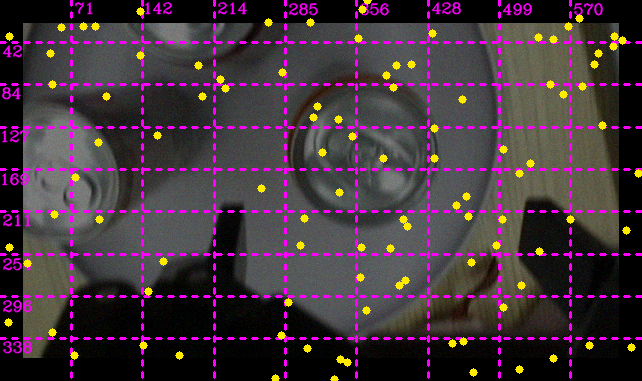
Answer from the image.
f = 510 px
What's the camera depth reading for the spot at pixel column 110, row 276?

30.4 cm

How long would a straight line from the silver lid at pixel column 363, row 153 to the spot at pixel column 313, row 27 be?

11.5 cm

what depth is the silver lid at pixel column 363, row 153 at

18.7 cm

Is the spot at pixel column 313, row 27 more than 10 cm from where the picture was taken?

Yes

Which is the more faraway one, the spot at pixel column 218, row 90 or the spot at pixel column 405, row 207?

The spot at pixel column 218, row 90

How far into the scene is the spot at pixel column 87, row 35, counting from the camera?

26.9 cm

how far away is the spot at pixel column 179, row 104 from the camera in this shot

26.6 cm

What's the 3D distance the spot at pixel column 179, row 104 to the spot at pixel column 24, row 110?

9.3 cm

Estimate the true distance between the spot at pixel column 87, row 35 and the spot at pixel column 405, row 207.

19.8 cm

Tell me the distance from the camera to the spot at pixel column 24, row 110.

18.1 cm

